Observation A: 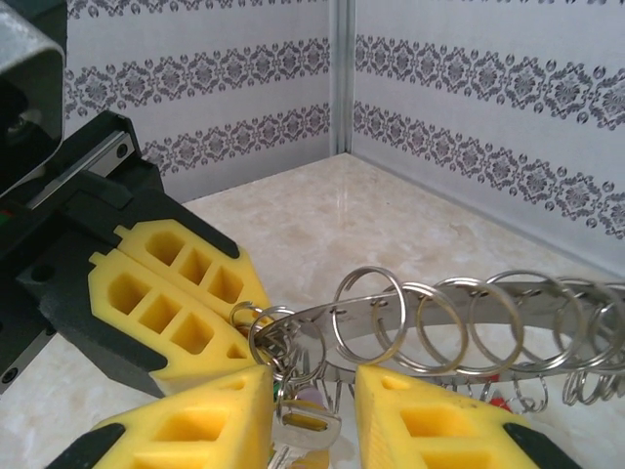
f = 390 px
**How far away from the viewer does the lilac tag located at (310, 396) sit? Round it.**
12 centimetres

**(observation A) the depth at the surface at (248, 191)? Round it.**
74 centimetres

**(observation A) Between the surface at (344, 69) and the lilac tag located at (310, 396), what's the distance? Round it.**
82 centimetres

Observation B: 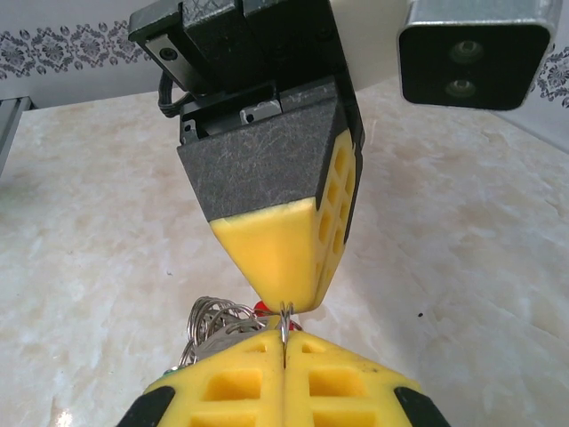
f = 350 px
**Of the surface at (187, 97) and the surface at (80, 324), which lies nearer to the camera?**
the surface at (187, 97)

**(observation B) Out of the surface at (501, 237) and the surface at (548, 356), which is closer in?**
the surface at (548, 356)

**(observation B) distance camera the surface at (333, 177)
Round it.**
11 centimetres

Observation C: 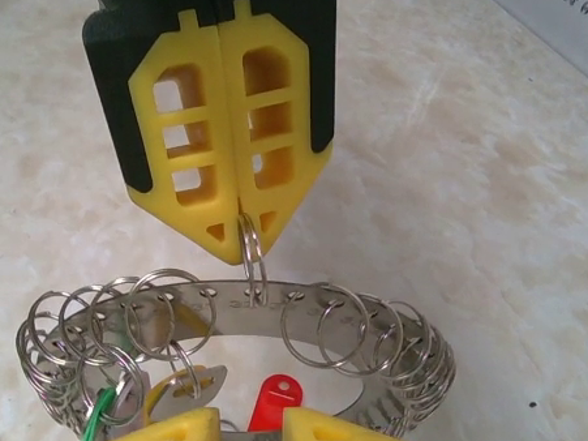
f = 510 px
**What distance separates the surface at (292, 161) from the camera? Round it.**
12 centimetres

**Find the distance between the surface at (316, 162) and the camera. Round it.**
13 centimetres

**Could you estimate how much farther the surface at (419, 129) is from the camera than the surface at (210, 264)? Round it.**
16 centimetres

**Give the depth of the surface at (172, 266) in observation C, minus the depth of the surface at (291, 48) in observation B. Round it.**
19 centimetres

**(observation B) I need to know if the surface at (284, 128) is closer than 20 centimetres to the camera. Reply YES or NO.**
YES

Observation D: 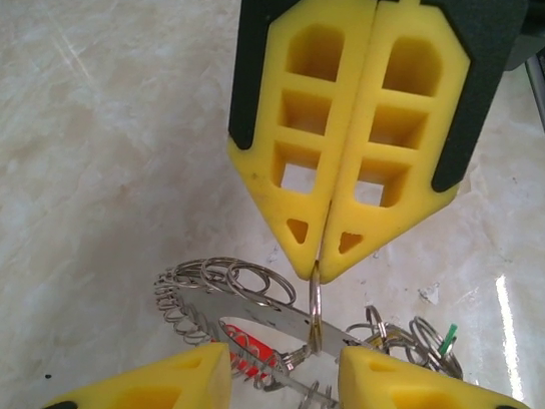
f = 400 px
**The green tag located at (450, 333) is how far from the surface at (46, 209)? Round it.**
34 centimetres

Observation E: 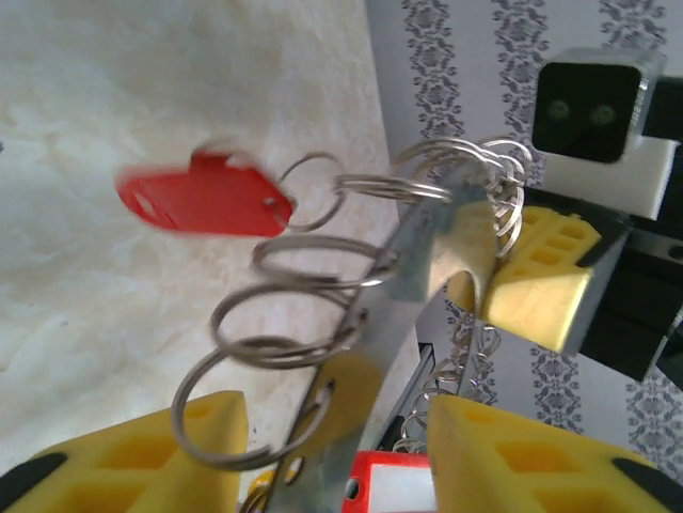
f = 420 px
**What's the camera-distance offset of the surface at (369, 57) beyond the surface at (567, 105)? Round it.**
44 centimetres

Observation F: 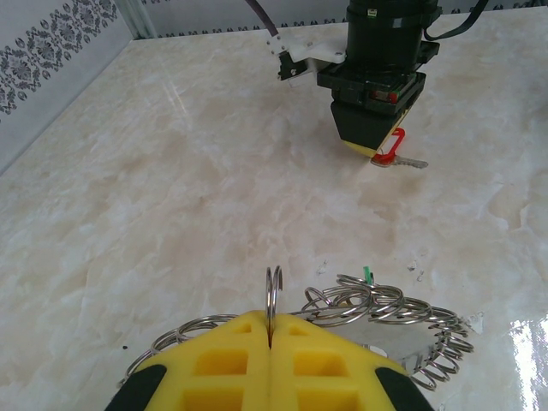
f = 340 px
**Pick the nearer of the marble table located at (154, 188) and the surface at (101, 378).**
the surface at (101, 378)

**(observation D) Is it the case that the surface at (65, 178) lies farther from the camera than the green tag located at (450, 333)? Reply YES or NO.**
YES

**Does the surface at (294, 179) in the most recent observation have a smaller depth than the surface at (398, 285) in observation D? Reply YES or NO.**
NO

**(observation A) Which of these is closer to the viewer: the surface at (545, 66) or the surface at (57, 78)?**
the surface at (57, 78)

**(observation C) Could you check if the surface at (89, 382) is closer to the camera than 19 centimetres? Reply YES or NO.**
YES

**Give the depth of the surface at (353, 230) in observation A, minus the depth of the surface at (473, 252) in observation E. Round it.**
49 centimetres

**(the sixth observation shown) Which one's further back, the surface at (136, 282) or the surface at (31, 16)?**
the surface at (31, 16)

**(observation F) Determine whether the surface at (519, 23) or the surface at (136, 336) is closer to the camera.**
the surface at (136, 336)

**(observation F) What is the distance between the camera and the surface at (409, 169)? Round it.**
33 centimetres

